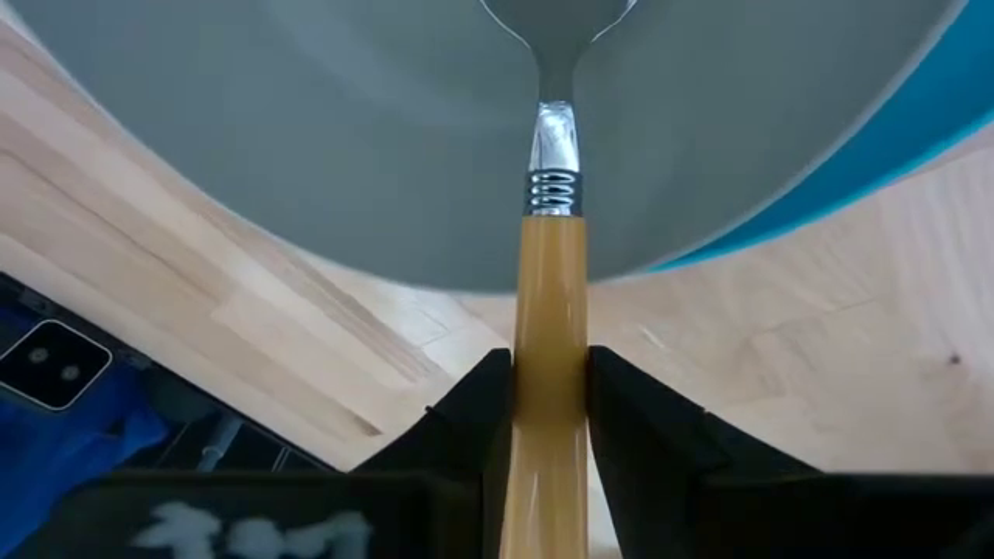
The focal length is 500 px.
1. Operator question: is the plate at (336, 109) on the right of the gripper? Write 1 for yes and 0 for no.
0
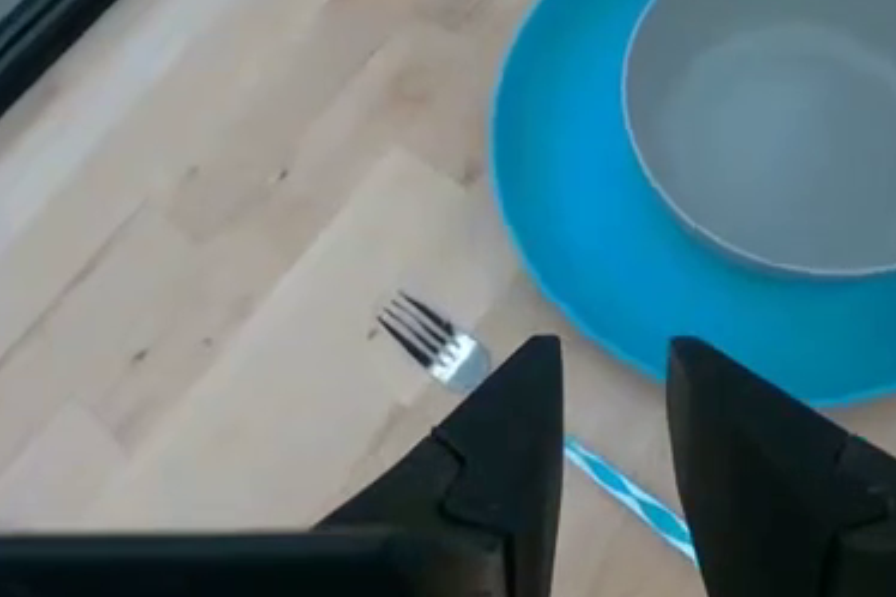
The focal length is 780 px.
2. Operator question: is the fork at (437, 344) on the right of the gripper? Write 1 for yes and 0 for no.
0
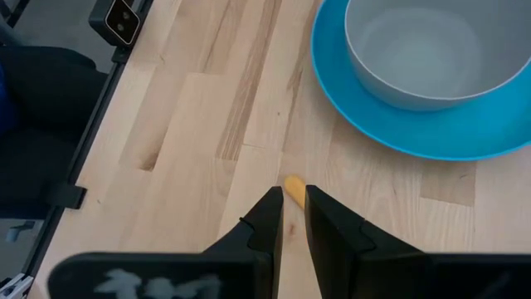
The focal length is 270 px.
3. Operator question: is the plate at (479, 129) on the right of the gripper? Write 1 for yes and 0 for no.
1
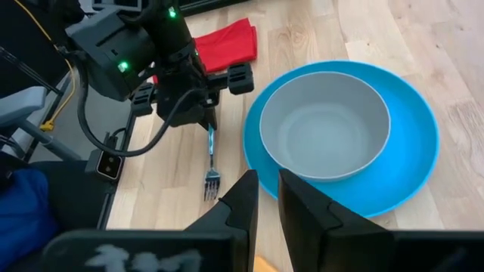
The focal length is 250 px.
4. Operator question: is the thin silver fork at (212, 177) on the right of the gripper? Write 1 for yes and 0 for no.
0
